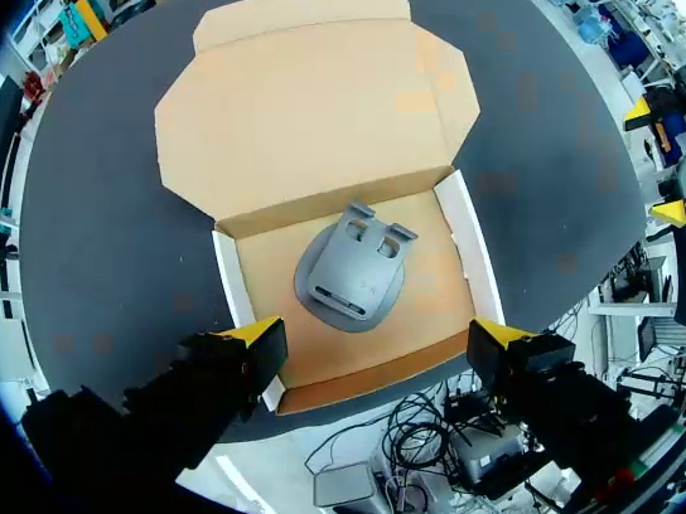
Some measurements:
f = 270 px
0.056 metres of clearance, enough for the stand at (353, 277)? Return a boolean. false
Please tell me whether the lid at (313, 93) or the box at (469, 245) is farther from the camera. the box
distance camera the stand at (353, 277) 19.5 centimetres
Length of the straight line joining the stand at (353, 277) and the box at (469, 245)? 9.7 centimetres
